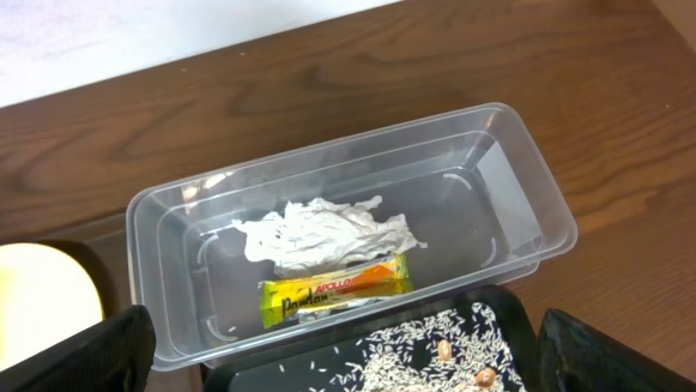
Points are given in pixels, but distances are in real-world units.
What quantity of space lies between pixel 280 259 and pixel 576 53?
0.443m

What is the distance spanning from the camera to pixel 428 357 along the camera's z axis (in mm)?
347

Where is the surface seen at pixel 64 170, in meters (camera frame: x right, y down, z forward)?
(-0.307, -0.027, 0.411)

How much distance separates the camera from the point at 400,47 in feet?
1.599

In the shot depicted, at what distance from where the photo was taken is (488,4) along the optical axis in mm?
520

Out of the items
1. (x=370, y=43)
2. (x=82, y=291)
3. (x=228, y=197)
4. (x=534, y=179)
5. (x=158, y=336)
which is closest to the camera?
(x=158, y=336)

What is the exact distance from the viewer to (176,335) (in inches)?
10.79

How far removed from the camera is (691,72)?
0.485m

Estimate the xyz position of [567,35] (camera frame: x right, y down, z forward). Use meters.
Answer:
(0.282, -0.206, 0.504)

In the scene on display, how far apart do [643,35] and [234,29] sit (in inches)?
20.44

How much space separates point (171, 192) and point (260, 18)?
0.882ft

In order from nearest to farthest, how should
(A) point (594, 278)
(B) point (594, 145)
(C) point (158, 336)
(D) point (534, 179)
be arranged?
1. (C) point (158, 336)
2. (D) point (534, 179)
3. (A) point (594, 278)
4. (B) point (594, 145)

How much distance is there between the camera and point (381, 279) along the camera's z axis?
0.352 m

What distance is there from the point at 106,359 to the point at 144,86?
45.6 centimetres

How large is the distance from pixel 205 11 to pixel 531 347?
1.519 feet

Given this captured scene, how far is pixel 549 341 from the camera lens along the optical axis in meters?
0.075

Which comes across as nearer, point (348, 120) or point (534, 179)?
point (534, 179)

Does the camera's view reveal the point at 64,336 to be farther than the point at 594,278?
No

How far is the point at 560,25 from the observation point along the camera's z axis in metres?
0.510

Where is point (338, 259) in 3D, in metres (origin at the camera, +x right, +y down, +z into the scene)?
(-0.009, 0.059, 0.359)

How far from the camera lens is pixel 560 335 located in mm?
75

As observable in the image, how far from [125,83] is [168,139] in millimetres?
101

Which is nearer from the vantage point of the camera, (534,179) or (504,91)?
(534,179)
